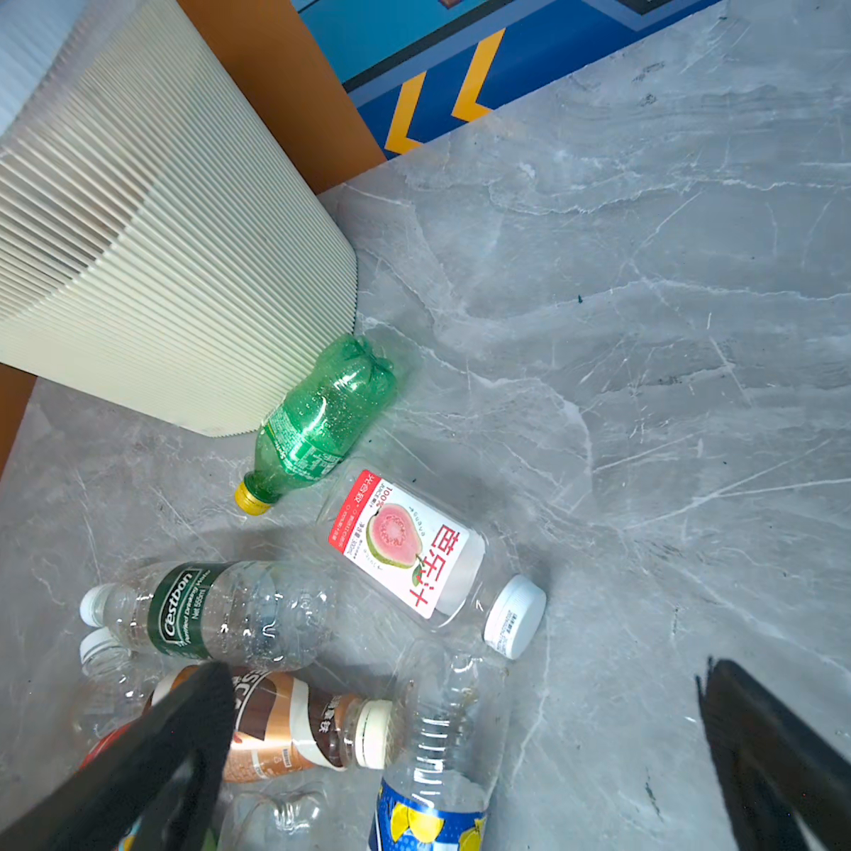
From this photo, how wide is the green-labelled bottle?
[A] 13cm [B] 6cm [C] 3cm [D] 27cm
[B] 6cm
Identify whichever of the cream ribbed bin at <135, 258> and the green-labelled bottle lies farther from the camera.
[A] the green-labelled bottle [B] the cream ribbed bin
[A] the green-labelled bottle
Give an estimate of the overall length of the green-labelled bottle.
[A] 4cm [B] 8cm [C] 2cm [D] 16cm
[D] 16cm
